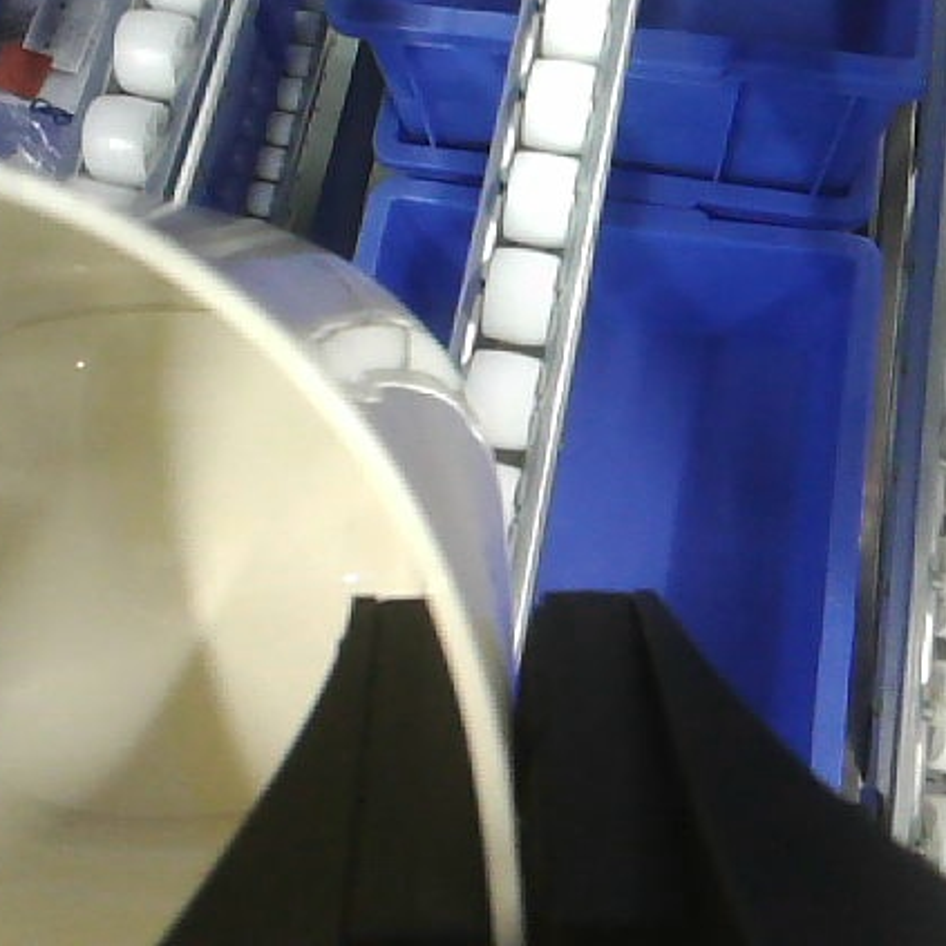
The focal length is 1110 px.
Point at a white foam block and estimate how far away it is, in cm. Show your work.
Location: (560, 86)
Opposite edges: (551, 150), (563, 61)
Size in pixels = √((563 − 551)² + (150 − 61)²) = 90 px
Actual size ≈ 3.2 cm
Depth = focal length × actual size ÷ size in pixels = 1110 × 3.2 ÷ 90 = 39.5 cm
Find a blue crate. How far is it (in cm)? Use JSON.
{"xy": [719, 414], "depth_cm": 85.0}
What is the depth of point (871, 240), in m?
0.76
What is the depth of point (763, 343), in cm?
85.0
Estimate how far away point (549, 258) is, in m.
0.36
